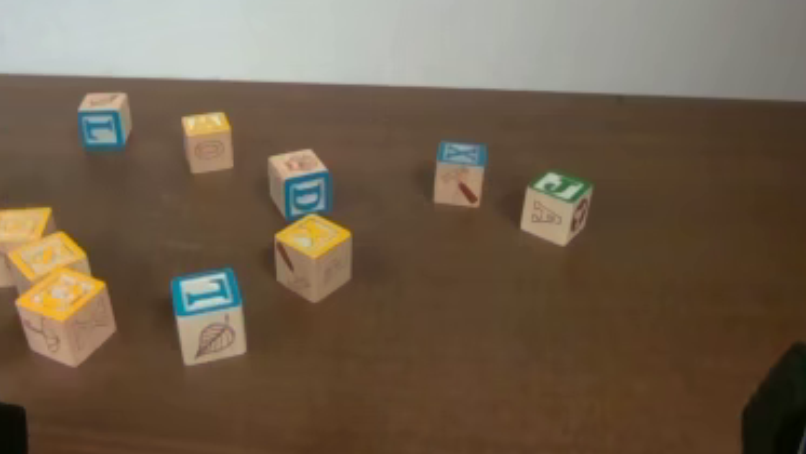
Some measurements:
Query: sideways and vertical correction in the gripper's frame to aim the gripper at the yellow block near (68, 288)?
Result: left: 13.6 cm and down: 12.2 cm
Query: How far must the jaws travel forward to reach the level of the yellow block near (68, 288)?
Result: 20.9 cm
